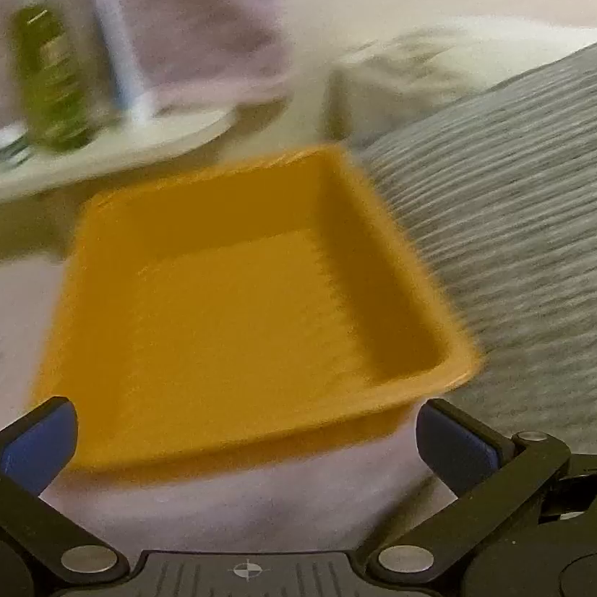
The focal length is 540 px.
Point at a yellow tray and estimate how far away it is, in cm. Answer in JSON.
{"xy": [241, 303], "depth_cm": 39.9}
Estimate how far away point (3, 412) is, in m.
0.343
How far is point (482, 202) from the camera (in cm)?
31.4
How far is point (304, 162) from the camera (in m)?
0.427
